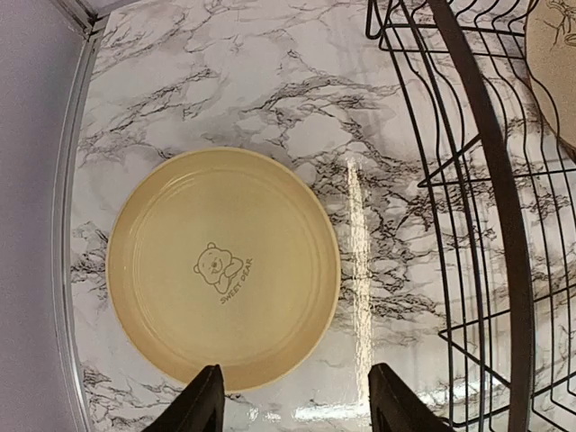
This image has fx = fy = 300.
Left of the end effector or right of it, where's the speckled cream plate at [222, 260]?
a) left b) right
a)
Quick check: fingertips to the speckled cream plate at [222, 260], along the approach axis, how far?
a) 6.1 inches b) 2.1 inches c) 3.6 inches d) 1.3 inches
a)
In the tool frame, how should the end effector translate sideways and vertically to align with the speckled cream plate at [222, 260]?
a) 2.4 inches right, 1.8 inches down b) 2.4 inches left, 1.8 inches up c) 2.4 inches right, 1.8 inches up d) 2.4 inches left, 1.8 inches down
d)
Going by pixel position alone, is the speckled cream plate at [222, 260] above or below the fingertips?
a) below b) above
b)
